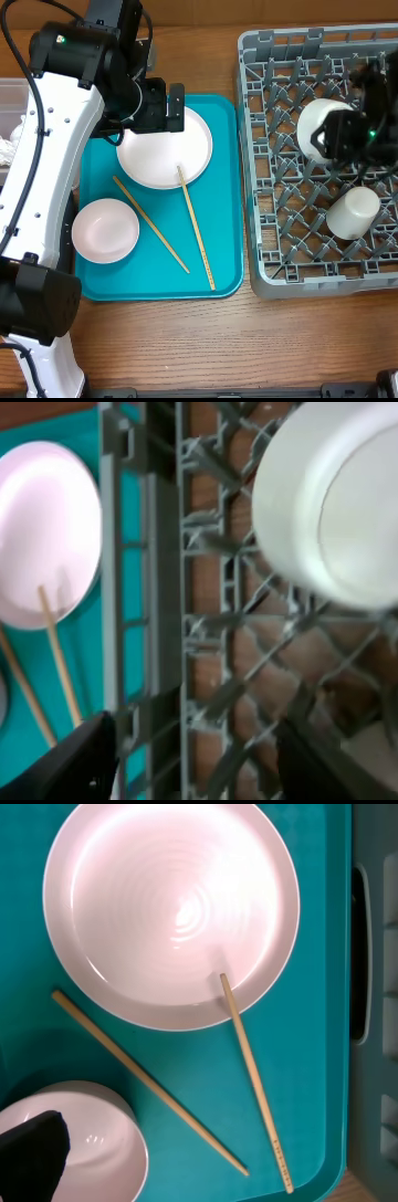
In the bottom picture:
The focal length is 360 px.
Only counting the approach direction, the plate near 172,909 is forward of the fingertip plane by 8.4 inches.
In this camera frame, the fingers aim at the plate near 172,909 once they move up.
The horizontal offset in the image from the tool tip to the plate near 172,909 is 2.0 inches left.
